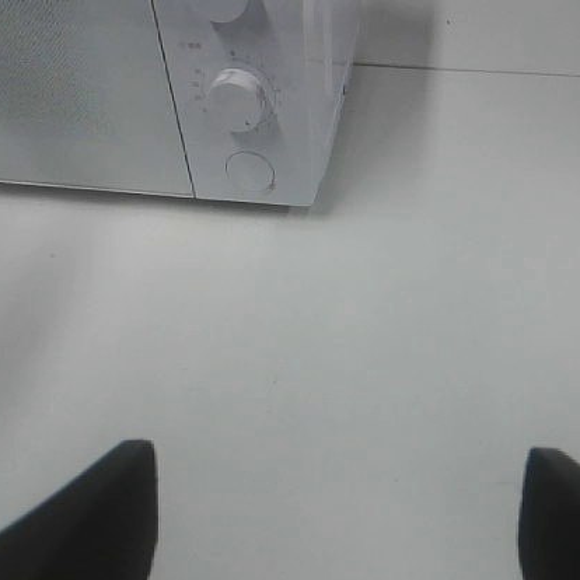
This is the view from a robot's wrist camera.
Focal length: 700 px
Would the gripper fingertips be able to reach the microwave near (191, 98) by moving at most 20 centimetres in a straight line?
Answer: nope
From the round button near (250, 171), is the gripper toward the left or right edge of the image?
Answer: right
